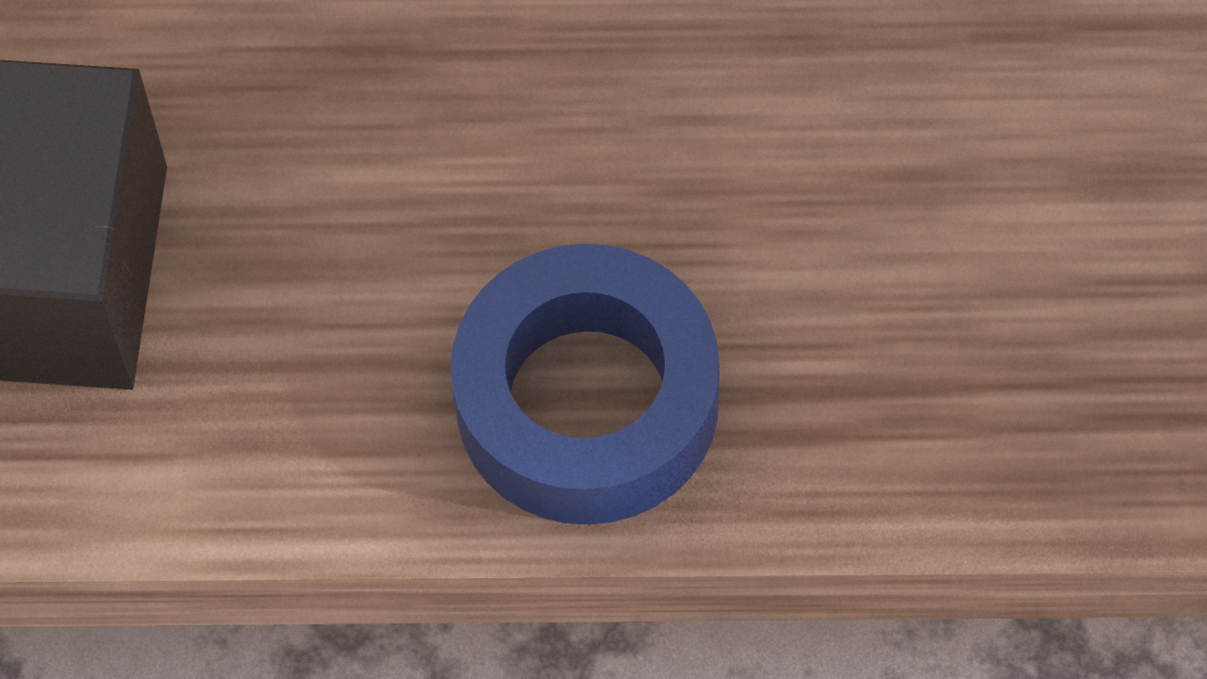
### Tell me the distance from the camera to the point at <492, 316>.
The depth is 74.0 cm.

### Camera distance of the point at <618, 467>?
About 72.5 cm.

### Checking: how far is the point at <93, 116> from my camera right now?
Maybe 73.2 cm.

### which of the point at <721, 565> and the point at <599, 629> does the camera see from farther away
The point at <599, 629> is farther.

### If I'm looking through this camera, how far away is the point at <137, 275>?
75.0 cm from the camera.

